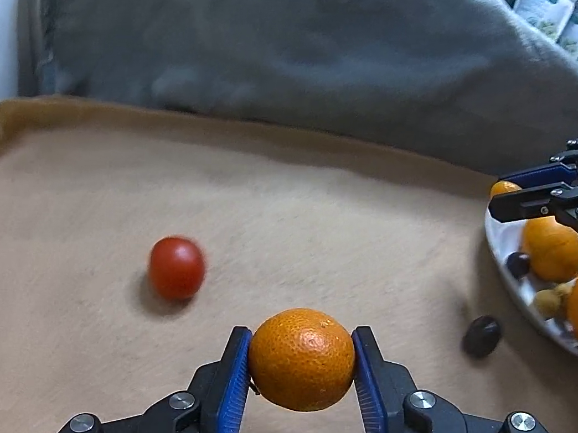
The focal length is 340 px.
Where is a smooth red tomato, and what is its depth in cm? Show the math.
Position in the image: (176, 267)
Endpoints: (174, 305), (179, 235)
Apparent size = √((179 - 174)² + (305 - 235)²) = 70 px
Physical size ≈ 3.5 cm
Distance from the camera = focal length · physical size / apparent size = 340 · 3.5 / 70 = 17.0 cm
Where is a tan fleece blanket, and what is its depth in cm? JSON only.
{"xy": [88, 191], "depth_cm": 19.7}
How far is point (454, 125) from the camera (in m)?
0.270
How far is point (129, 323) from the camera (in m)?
0.151
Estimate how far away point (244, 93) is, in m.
0.244
